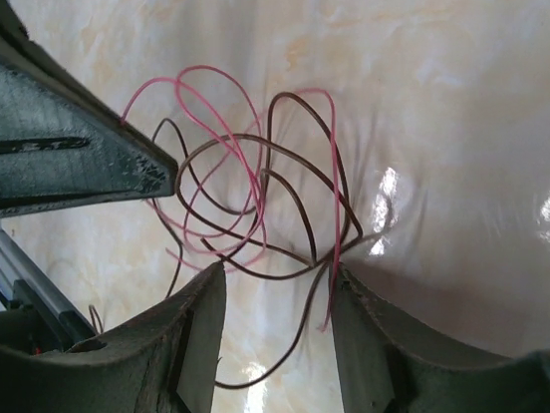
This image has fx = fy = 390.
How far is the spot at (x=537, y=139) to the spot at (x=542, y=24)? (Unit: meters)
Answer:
About 0.03 meters
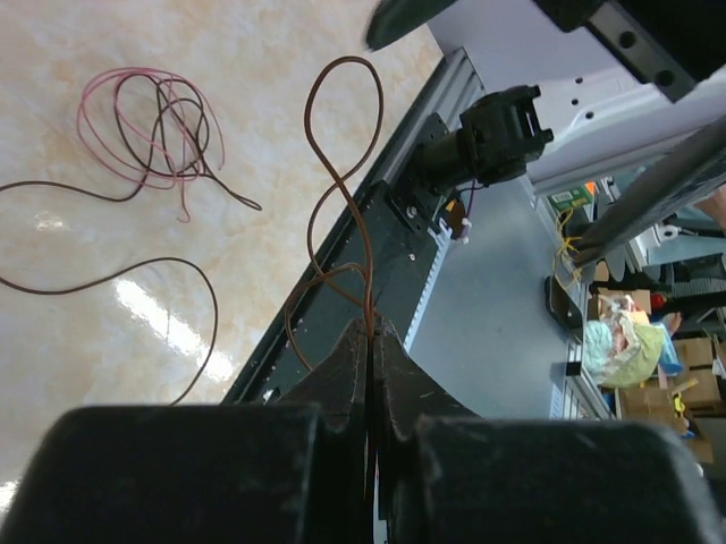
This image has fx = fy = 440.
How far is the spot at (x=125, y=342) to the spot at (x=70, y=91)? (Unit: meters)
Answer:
About 0.16 meters
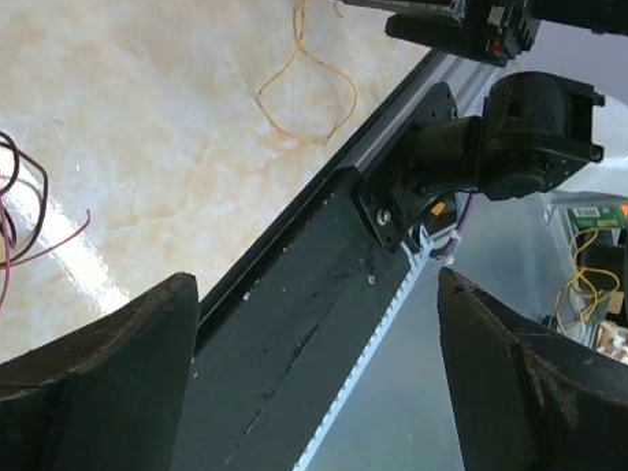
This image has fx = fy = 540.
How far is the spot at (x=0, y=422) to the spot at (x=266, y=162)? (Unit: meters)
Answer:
About 0.31 meters
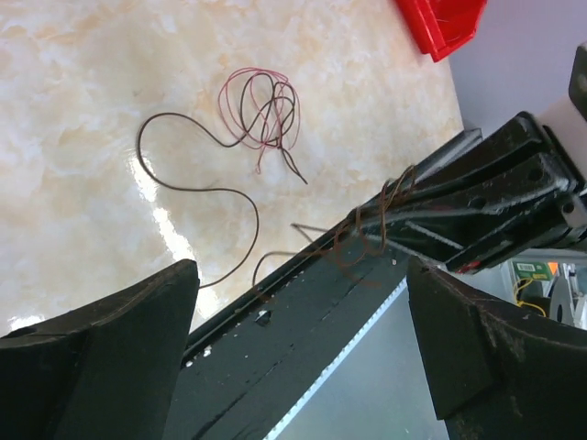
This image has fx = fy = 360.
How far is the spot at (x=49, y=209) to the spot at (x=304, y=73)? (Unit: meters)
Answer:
About 0.29 meters
